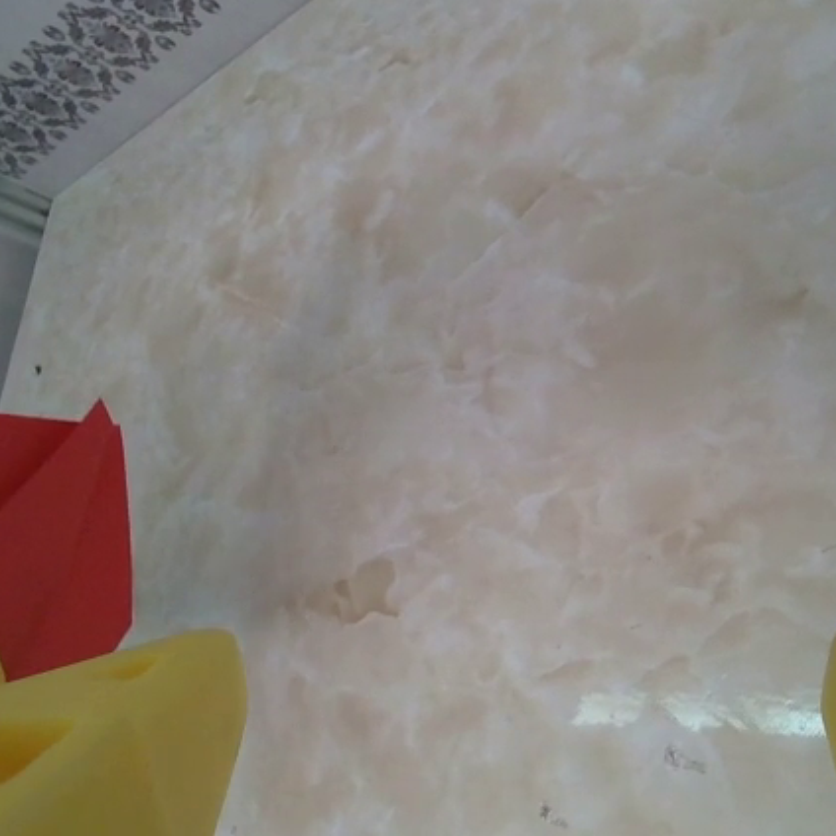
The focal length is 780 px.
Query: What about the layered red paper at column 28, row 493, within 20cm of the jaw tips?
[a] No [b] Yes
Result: a
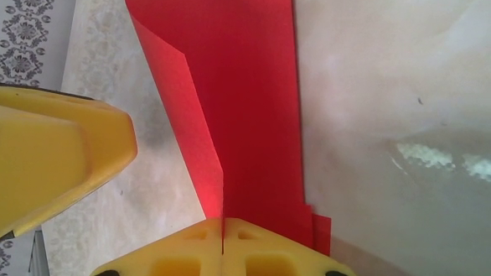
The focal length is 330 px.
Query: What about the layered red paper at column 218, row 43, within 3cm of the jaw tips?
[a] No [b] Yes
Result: a
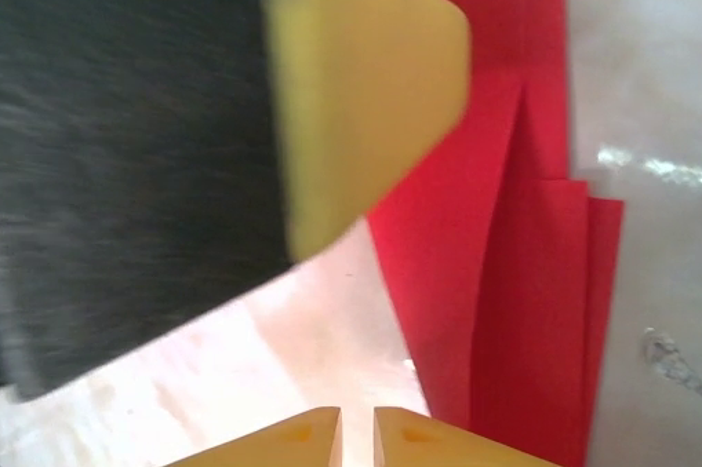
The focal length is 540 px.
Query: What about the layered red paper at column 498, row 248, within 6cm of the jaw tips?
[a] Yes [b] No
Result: a
